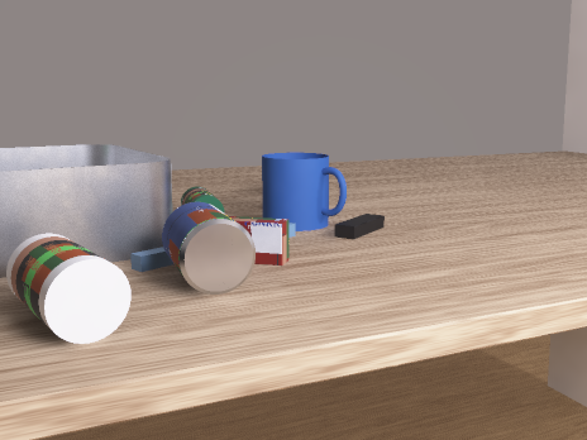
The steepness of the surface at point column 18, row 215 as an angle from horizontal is 90°.
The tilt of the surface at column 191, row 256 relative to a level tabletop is 89°.
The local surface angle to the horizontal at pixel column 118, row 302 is 90°.
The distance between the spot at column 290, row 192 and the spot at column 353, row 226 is 10.6 cm.
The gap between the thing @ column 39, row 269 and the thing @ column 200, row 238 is 7.0 cm.
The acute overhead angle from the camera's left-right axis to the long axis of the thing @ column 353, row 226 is 57°.
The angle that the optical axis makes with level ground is 11°.
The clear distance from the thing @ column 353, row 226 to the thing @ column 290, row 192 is 1.7 cm.
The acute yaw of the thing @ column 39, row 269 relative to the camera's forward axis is 35°.
